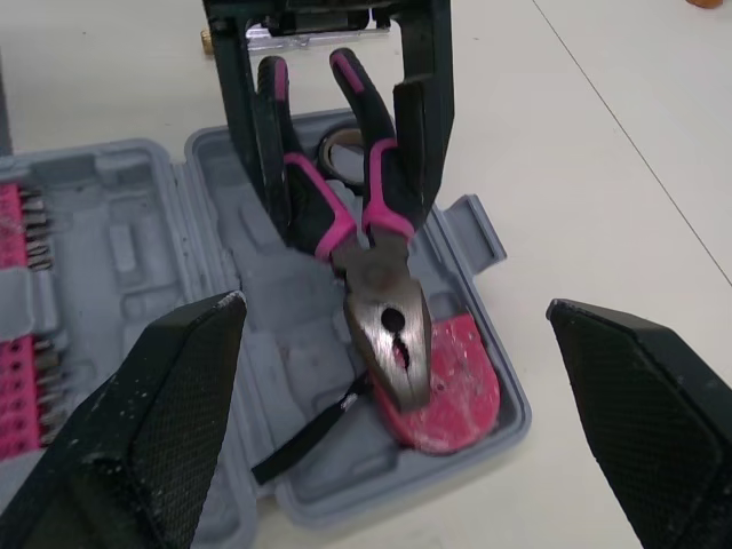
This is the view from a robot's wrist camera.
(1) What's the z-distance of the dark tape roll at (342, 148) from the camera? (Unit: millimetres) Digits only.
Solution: 258
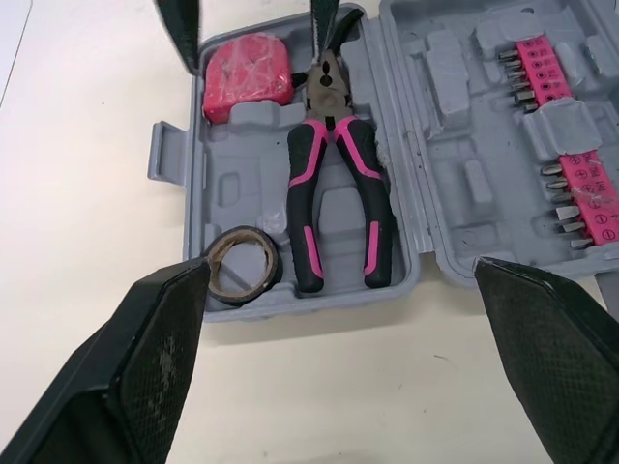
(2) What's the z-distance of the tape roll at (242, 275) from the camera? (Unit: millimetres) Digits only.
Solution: 203
